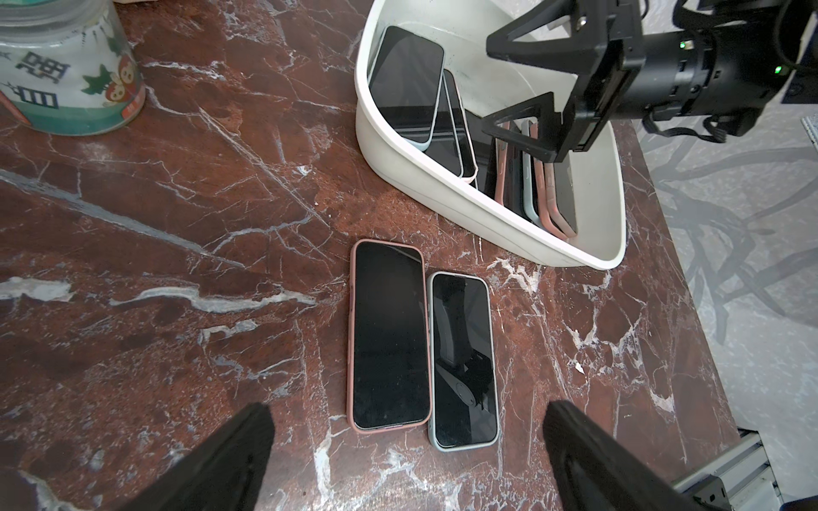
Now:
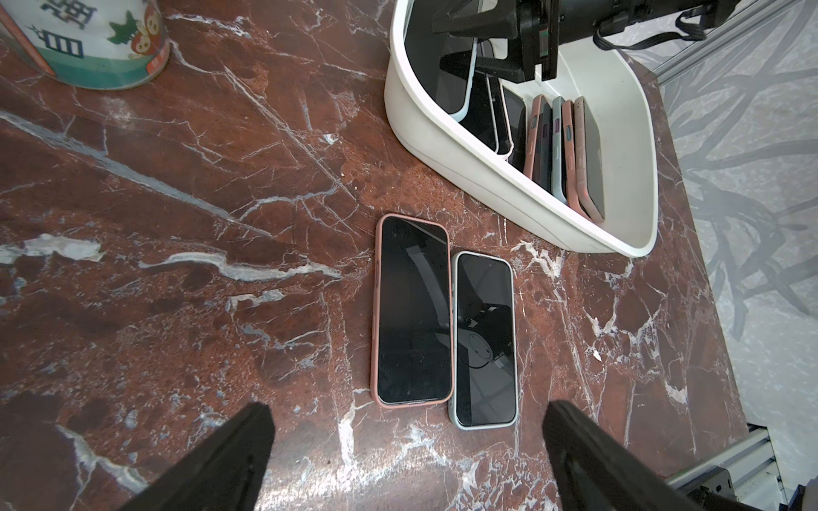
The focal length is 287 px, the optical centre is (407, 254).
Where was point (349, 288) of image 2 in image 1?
[324, 314]
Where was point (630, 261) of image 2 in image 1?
[607, 272]
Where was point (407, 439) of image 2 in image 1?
[386, 464]
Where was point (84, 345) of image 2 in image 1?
[50, 386]
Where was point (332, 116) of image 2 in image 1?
[306, 148]
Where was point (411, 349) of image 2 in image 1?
[387, 372]
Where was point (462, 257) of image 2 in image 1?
[436, 277]
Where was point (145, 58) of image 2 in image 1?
[120, 104]
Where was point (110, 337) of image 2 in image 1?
[78, 377]
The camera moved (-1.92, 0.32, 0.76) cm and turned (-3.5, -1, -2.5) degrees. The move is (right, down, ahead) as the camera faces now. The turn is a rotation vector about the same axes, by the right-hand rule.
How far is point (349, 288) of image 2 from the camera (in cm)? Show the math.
In image 1: (324, 314)
Lens distortion: small
Without the rotation = (324, 314) rotated by (3.5, 1, 2.5) degrees = (328, 292)
Disparity in x = 328 − 349 = -21 px
Pixels from centre = 328 − 407 = -79 px
Depth = (focal length × move right − pixels from centre × move ahead) ÷ disparity = (287 × (-1.92) − (-79) × 0.76) ÷ (-21) = (-551.04 − (-60.04)) ÷ (-21) = -491 ÷ (-21) = 23.4 cm
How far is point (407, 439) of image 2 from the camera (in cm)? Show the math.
In image 1: (386, 464)
Lens distortion: small, but non-square pixels can throw off triangulation
Depth ≈ 23.1 cm
